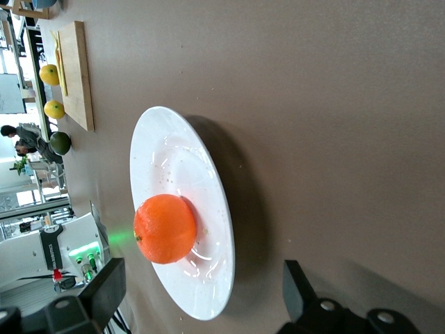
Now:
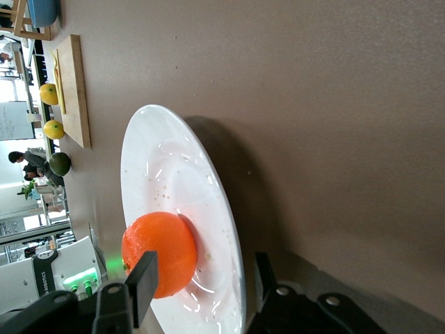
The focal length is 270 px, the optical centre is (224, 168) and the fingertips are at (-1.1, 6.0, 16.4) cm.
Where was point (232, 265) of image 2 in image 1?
[225, 238]
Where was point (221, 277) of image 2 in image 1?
[216, 247]
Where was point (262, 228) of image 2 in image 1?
[249, 210]
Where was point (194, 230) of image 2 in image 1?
[194, 209]
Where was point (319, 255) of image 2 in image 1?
[292, 232]
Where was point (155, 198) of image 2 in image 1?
[160, 182]
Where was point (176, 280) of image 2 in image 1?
[179, 250]
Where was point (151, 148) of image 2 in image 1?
[158, 140]
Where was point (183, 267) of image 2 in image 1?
[185, 239]
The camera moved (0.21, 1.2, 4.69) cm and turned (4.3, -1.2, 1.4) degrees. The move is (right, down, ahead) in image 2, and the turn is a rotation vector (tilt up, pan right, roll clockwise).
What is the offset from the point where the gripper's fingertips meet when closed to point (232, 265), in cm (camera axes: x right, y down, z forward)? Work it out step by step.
Same point in image 1: (225, 238)
Lens distortion: small
With the camera's turn undone = (225, 238) rotated by (-4.3, 1.2, -1.4) degrees = (233, 260)
Shift in y = 260 - 265 = -5 px, too small to triangulate
Estimated depth ~ 15.6 cm
Right of the camera = (x - centre x) * depth / focal length = (232 - 224) * 15.6 / 270 = 0.5 cm
Down from the camera = (y - centre y) * depth / focal length = (265 - 168) * 15.6 / 270 = 5.6 cm
Offset = (right, down, depth) - fingertips = (0.5, 5.6, 15.6) - (-1.1, 6.0, 16.4) = (1.6, -0.4, -0.8) cm
Between the fingers? yes
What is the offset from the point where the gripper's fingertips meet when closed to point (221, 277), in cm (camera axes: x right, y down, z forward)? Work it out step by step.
Same point in image 1: (216, 247)
Lens distortion: small
With the camera's turn undone = (216, 247) rotated by (-4.3, 1.2, -1.4) degrees = (224, 270)
Shift in y = 270 - 277 = -7 px, too small to triangulate
Estimated depth ~ 21.8 cm
Right of the camera = (x - centre x) * depth / focal length = (221 - 224) * 21.8 / 270 = -0.2 cm
Down from the camera = (y - centre y) * depth / focal length = (277 - 168) * 21.8 / 270 = 8.8 cm
Offset = (right, down, depth) - fingertips = (-0.2, 8.8, 21.8) - (-1.1, 6.0, 16.4) = (0.9, 2.8, 5.4) cm
Between the fingers? no
